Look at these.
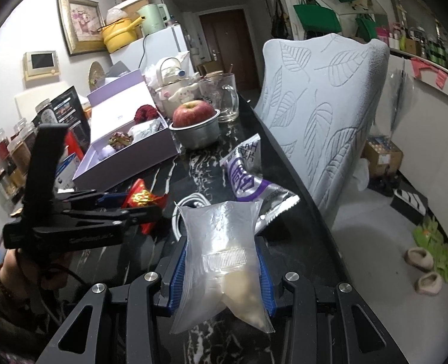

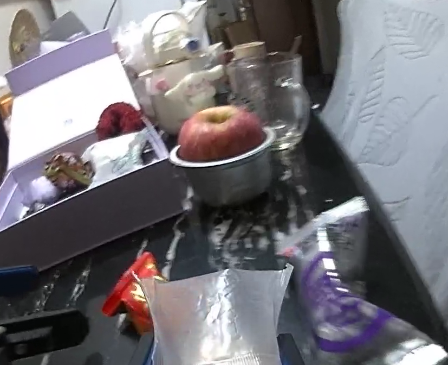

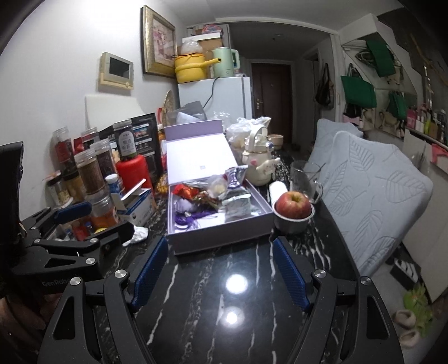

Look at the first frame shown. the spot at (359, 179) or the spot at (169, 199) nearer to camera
spot at (169, 199)
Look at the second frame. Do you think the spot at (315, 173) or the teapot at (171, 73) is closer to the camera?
spot at (315, 173)
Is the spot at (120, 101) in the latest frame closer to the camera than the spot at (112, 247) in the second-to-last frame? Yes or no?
No.
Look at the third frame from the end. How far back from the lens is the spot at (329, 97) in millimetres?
278
